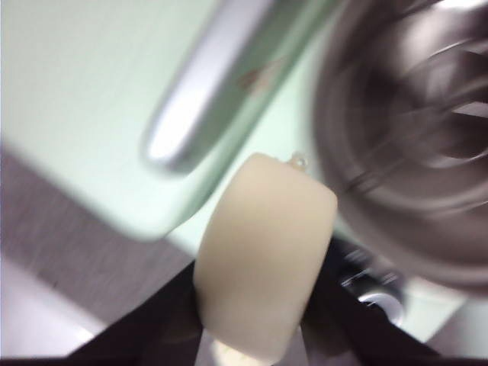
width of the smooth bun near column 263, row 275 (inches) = 1.2
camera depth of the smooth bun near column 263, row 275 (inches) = 3.3
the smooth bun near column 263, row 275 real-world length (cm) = 5.1
